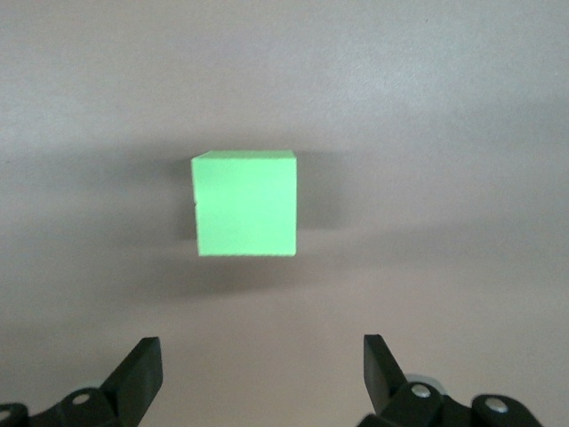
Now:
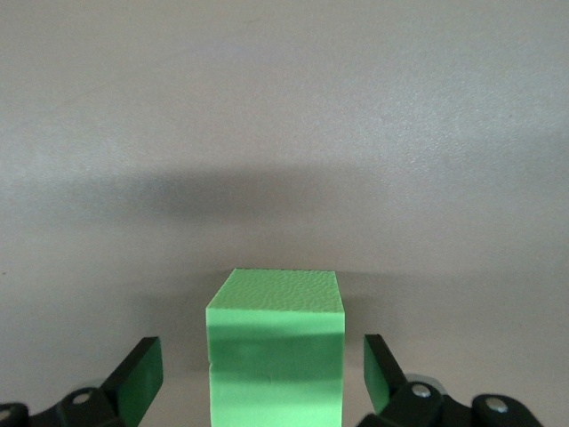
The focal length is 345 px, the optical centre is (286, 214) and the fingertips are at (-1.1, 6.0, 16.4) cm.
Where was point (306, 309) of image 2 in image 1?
[268, 157]
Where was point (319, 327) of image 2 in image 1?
[279, 169]
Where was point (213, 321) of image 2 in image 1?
[198, 167]
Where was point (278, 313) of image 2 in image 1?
[246, 161]
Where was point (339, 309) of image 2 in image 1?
[292, 156]
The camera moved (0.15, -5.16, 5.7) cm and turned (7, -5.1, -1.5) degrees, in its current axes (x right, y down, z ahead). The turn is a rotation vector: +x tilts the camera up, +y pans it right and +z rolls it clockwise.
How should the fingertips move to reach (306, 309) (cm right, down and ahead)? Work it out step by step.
Same point in image 1: (268, 157)
Lens distortion: small
Without the rotation = (268, 157) rotated by (-7, 5.1, 1.5) degrees = (300, 200)
Shift in y = 200 - 309 = -109 px
Pixels from centre = 200 - 214 = -14 px
Depth = (focal length * move down - pixels from centre * move ahead) / shift = (345 * (-5.16) - (-14) * 5.7) / (-109) = (-1780.2 - (-79.8)) / (-109) = -1700.4 / (-109) = 15.6 cm
Right of the camera = (x - centre x) * depth / focal length = (306 - 286) * 15.6 / 345 = 0.9 cm
Down from the camera = (y - centre y) * depth / focal length = (309 - 214) * 15.6 / 345 = 4.3 cm
Offset = (right, down, depth) - fingertips = (0.9, 4.3, 15.6) - (-1.1, 6.0, 16.4) = (2.0, -1.7, -0.8) cm
Is that point where the fingertips would close? maybe
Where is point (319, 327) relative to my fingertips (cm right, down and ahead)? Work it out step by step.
Same point in image 1: (279, 169)
Lens distortion: small
Without the rotation = (279, 169) rotated by (-7, 5.1, 1.5) degrees = (310, 212)
Shift in y = 212 - 327 = -115 px
Pixels from centre = 212 - 214 = -2 px
Depth = (focal length * move down - pixels from centre * move ahead) / shift = (345 * (-5.16) - (-2) * 5.7) / (-115) = (-1780.2 - (-11.4)) / (-115) = -1768.8 / (-115) = 15.4 cm
Right of the camera = (x - centre x) * depth / focal length = (319 - 286) * 15.4 / 345 = 1.5 cm
Down from the camera = (y - centre y) * depth / focal length = (327 - 214) * 15.4 / 345 = 5.0 cm
Offset = (right, down, depth) - fingertips = (1.5, 5.0, 15.4) - (-1.1, 6.0, 16.4) = (2.6, -1.0, -1.0) cm
Is that point where the fingertips would close? maybe
